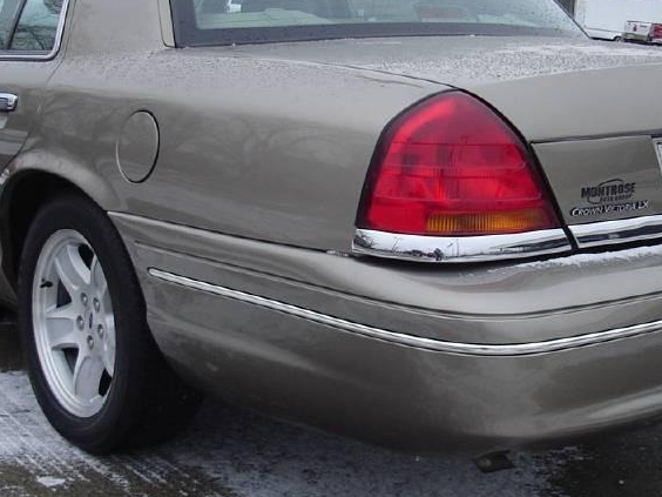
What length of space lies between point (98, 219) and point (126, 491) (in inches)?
27.6

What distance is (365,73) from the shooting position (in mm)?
2268

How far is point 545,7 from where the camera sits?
3445mm

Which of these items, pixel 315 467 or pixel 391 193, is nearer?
pixel 391 193

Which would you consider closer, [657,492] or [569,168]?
[569,168]

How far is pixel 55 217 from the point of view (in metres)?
2.89

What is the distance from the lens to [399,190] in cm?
208

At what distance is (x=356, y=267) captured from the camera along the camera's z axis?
6.88 ft

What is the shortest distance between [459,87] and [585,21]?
158 feet

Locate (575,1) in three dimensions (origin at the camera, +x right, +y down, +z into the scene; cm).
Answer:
(1241, -1249, 5372)

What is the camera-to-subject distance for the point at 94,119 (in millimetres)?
2711

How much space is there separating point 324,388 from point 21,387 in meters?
1.62

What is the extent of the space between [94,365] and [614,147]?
1.52 metres

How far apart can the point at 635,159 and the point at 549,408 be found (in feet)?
1.85

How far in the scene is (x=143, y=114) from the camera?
8.40 ft

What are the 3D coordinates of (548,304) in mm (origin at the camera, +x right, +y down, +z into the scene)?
(408, 105, 2022)

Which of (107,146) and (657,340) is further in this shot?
(107,146)

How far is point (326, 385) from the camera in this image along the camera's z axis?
219 centimetres

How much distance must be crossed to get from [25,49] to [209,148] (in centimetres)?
111

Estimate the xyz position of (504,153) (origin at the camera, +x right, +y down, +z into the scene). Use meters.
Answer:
(0.34, -0.19, 2.10)

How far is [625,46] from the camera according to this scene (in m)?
2.94
